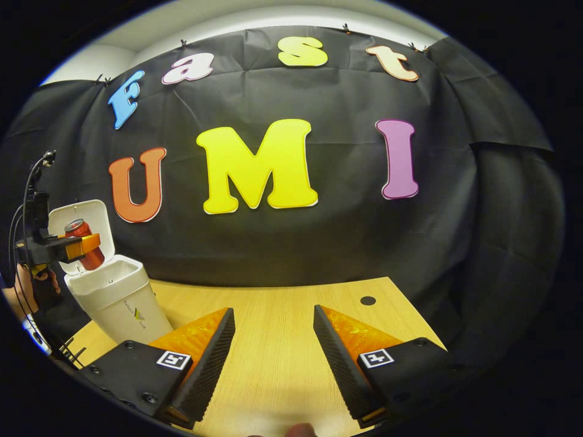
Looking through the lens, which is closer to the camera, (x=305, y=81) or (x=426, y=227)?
(x=305, y=81)

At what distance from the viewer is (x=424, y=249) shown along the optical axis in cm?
65.8

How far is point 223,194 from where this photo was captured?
1.884ft

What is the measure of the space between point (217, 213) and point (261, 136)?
0.310 metres

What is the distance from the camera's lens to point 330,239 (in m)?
0.635

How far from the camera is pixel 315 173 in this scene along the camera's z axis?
1.881 feet

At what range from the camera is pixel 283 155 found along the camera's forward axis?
55.6 cm

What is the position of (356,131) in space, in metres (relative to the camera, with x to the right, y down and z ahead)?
(0.217, -0.319, 0.546)

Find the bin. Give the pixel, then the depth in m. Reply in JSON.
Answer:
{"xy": [119, 300], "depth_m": 0.246}

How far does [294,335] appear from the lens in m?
0.457

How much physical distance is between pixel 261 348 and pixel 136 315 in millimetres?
332

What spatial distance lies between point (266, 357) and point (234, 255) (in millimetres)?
393

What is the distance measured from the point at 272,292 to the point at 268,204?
378 mm

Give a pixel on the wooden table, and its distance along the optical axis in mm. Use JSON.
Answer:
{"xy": [274, 340], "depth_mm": 438}

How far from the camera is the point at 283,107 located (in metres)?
0.532

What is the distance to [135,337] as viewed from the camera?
0.808 feet

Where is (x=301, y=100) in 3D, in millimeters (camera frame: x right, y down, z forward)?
(43, -442, 529)

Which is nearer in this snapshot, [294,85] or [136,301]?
[136,301]

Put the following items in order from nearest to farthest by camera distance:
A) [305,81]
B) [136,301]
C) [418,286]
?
1. [136,301]
2. [305,81]
3. [418,286]
